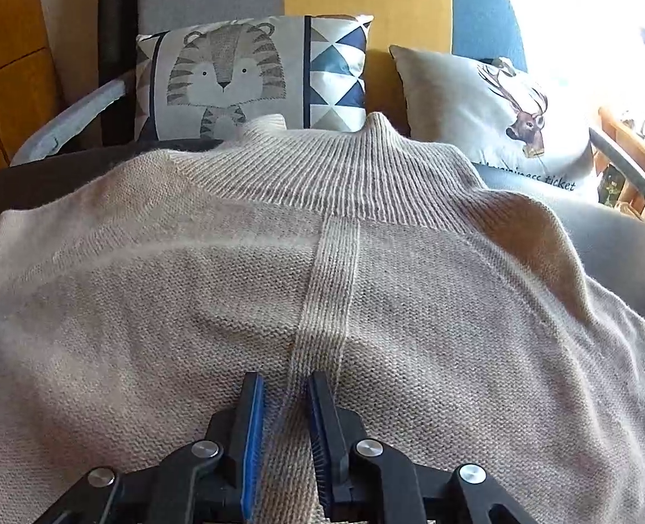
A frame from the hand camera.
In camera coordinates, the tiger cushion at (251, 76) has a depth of 0.58 m.
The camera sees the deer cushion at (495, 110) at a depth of 0.55 m.
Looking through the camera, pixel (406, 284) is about 0.16 m away.
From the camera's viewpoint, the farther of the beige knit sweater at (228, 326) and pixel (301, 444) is the beige knit sweater at (228, 326).
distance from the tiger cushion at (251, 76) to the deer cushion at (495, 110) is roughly 0.47 m
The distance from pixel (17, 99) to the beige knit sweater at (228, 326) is 1.25 m.
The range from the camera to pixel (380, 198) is 0.20 m.
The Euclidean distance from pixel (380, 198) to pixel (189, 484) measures 0.18 m.
